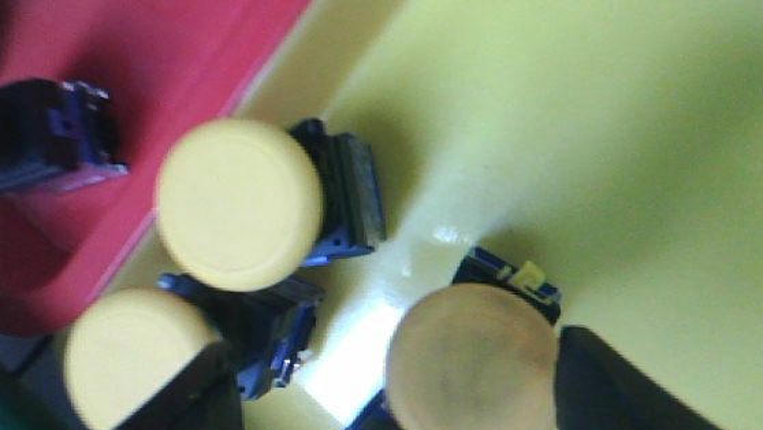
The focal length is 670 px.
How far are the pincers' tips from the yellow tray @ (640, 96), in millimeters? roughly 125 mm
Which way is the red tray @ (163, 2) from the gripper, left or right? left
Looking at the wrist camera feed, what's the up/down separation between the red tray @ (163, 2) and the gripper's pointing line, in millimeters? 55 mm up
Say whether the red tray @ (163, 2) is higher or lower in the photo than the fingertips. higher
